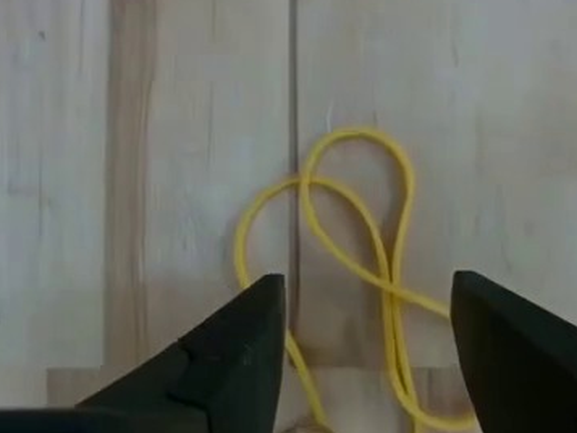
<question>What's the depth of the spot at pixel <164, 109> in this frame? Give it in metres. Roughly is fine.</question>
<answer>0.14 m</answer>
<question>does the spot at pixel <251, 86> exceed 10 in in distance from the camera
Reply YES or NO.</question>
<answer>NO</answer>
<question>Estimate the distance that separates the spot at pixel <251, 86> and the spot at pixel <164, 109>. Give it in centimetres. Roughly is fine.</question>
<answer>2 cm</answer>
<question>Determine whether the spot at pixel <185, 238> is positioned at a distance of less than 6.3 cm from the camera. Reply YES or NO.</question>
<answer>NO</answer>
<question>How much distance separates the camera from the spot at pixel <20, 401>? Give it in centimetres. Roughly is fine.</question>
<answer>14 cm</answer>
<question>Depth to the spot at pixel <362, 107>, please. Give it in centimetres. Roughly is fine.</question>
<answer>13 cm</answer>
